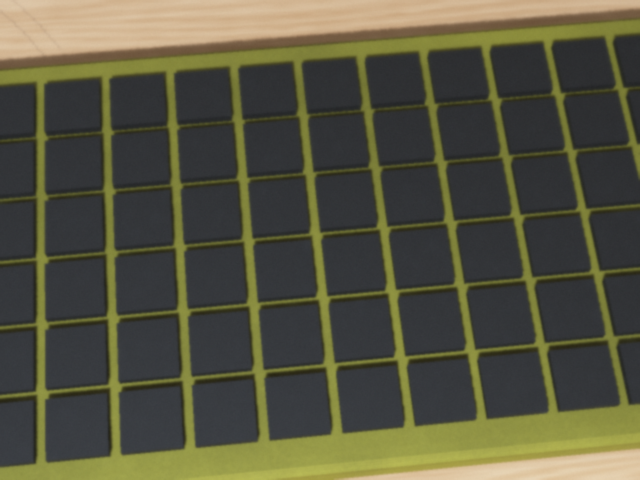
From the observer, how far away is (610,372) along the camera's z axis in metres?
0.28

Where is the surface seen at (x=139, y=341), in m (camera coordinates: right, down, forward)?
(-0.048, 0.027, 0.282)

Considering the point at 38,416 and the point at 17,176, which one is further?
the point at 17,176

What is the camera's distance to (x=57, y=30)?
34.0cm

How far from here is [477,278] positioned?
29.1 centimetres

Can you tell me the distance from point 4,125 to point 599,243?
0.566 feet

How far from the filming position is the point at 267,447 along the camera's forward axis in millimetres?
275

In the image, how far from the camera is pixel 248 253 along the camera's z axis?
0.30 meters

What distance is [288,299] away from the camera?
0.29 metres

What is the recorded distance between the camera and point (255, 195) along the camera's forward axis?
0.30 meters

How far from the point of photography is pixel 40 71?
1.042 feet

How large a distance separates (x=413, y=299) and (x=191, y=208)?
0.219ft

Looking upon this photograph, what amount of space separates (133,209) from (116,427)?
2.40 inches

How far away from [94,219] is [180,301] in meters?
0.03

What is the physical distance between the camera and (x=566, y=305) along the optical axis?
0.29 metres

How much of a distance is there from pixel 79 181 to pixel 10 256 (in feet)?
0.09

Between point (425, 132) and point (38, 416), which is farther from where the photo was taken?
point (425, 132)

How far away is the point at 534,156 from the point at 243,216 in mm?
86

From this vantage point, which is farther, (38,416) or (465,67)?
(465,67)

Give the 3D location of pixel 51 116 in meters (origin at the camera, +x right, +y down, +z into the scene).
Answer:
(-0.078, -0.036, 0.308)

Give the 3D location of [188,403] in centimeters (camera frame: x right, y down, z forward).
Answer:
(-3.5, 4.3, 27.9)
